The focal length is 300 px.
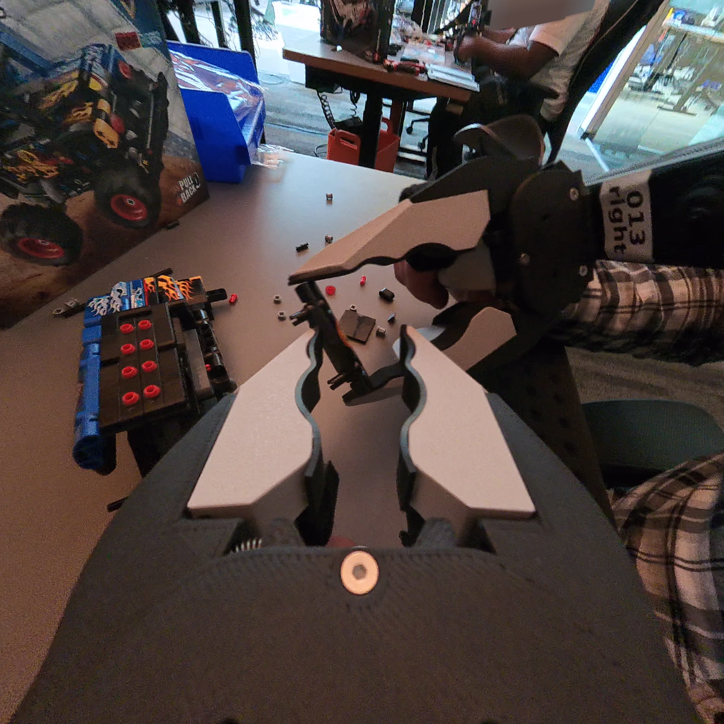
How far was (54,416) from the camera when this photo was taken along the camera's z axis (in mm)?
210

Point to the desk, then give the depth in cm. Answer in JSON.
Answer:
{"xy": [243, 235], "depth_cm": 36.1}

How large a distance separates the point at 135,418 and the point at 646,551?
33.8cm

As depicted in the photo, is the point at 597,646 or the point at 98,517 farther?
the point at 98,517

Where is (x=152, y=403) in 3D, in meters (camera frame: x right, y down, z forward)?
(-0.091, 0.018, 0.132)

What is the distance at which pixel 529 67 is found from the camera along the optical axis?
1.252 meters

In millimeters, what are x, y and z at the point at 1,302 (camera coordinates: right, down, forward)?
(-281, -47, 237)

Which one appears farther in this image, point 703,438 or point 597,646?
point 703,438

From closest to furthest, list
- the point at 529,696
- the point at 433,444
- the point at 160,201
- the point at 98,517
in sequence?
1. the point at 529,696
2. the point at 433,444
3. the point at 98,517
4. the point at 160,201

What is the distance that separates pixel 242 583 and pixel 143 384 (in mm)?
123

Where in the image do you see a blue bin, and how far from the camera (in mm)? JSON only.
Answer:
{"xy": [223, 113], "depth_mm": 354}

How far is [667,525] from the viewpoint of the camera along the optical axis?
8.78 inches

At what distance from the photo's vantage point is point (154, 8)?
0.264 meters

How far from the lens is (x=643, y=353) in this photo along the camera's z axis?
0.312 meters

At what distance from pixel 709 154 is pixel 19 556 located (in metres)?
0.355

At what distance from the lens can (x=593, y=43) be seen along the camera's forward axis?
130.1 centimetres

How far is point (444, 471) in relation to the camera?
0.229 feet

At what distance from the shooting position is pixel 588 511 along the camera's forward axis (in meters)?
0.062

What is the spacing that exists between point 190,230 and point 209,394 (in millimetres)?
276
